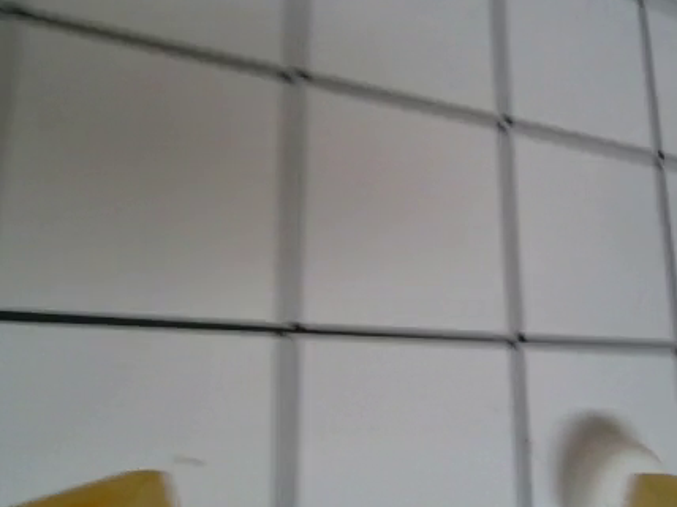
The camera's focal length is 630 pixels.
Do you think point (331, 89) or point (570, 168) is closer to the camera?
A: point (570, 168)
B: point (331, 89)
B
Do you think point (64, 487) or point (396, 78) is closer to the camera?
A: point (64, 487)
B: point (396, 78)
A
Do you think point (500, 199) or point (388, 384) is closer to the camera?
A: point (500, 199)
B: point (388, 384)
B
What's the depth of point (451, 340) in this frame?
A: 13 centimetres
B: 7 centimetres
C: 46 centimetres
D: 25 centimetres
D
